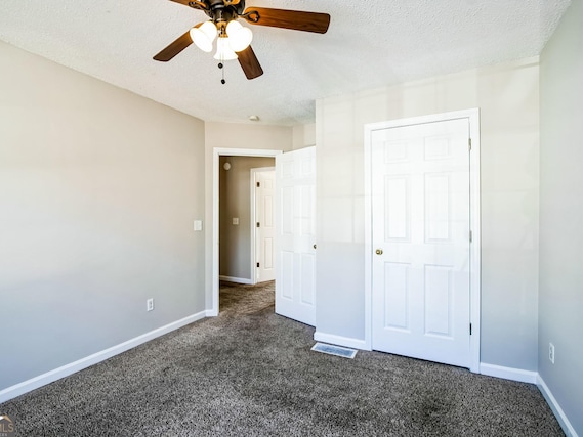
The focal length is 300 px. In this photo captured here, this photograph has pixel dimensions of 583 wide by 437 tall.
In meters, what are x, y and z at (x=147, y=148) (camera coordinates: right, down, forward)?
(-1.44, -0.69, 2.95)

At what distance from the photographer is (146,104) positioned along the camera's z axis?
2.93 metres

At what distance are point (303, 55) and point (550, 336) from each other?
8.31 feet

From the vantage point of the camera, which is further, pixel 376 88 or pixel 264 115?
pixel 264 115

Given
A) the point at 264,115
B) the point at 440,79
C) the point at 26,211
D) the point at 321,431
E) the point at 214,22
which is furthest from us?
the point at 264,115

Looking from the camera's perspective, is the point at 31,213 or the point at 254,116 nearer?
the point at 31,213

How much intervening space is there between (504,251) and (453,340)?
82cm

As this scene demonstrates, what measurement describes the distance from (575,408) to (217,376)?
2.18m

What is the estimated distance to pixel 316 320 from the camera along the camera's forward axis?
10.1ft

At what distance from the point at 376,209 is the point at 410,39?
52.5 inches

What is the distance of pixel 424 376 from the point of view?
7.79 ft

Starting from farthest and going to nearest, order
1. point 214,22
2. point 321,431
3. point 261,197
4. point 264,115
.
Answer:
point 261,197 > point 264,115 > point 321,431 > point 214,22

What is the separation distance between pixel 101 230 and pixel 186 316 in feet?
4.67

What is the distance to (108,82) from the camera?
2.57 metres

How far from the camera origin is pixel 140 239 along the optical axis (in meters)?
2.89

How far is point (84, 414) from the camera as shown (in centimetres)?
183

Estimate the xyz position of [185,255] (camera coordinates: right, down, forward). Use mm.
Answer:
(-1216, 424, 3423)

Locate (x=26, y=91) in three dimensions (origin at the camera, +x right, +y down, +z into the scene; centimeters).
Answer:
(-188, -90, 206)

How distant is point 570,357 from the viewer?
5.80 ft

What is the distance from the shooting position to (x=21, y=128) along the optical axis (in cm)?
202

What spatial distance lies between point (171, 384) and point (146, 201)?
66.2 inches

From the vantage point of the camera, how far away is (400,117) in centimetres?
270

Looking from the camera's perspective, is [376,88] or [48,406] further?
[376,88]
